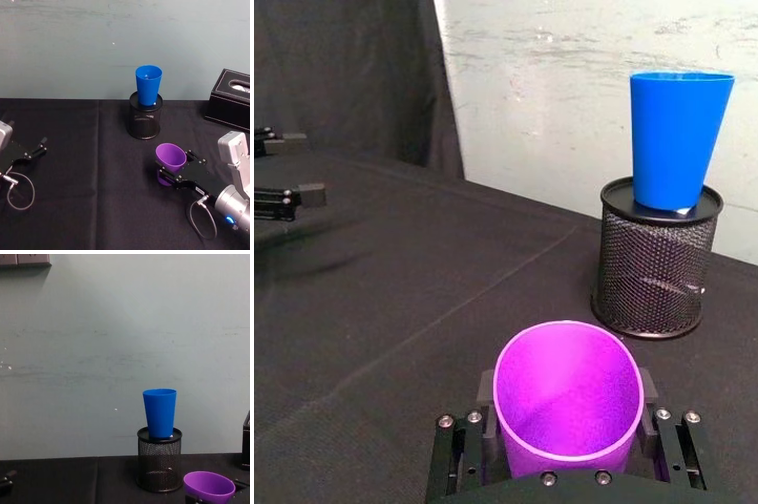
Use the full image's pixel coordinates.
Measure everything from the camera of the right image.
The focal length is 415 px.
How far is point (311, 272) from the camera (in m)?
0.398
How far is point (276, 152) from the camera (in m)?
0.372
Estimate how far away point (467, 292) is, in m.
0.365
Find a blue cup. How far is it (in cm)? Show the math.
Position in the image: (679, 136)
Edges: (632, 142), (715, 142)
Span in the image = 715 - 632 = 83 px
True span ≈ 5.1 cm
Depth = focal length · true span / span in the image = 415 · 5.1 / 83 = 25.5 cm
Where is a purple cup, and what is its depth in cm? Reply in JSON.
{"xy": [567, 404], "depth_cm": 17.5}
